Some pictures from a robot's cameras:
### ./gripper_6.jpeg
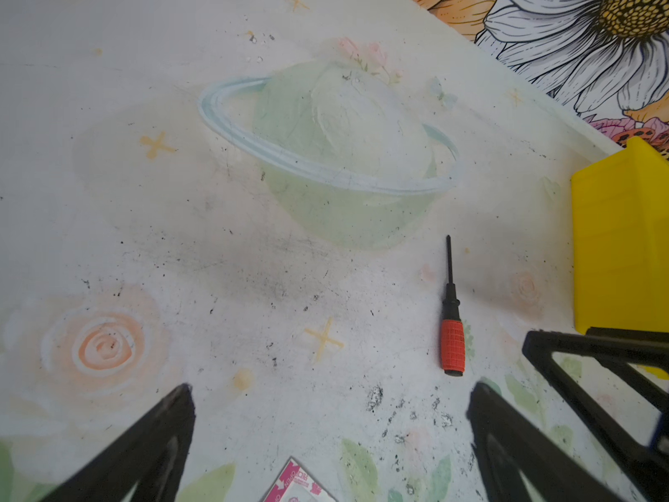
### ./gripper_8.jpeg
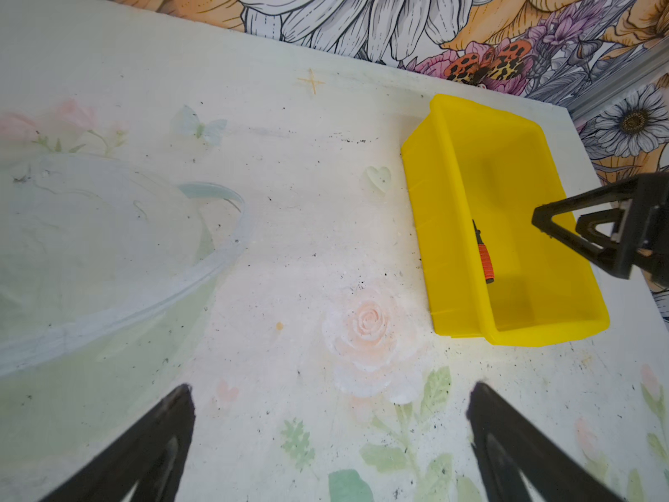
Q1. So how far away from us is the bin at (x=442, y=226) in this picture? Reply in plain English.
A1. The bin at (x=442, y=226) sits about 11.1in away.

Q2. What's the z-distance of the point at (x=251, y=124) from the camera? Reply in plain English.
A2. It's roughly 11.3in from the lens.

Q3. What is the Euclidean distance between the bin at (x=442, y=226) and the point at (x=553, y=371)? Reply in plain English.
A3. Straight line: 9.3in.

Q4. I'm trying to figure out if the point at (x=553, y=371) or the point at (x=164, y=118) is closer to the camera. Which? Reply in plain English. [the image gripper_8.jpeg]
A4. The point at (x=164, y=118) is closer.

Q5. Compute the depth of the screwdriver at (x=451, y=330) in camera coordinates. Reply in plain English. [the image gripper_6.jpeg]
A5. That's 9.7in.

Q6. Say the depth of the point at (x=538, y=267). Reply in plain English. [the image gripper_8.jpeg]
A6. Around 14.0in.

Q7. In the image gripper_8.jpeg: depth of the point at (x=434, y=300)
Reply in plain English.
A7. Depth: 11.7in.

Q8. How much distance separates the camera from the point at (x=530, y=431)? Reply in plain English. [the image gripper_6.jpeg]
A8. That's 2.9in.

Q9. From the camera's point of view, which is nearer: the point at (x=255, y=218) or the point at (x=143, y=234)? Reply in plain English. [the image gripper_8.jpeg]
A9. The closer one is the point at (x=143, y=234).

